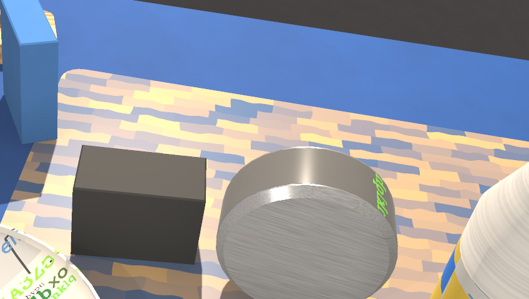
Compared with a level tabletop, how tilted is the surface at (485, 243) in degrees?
89

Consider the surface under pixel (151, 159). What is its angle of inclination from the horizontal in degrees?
0

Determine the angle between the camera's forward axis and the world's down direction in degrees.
51

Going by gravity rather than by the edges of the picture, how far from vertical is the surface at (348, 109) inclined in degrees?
89

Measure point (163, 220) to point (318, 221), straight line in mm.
81

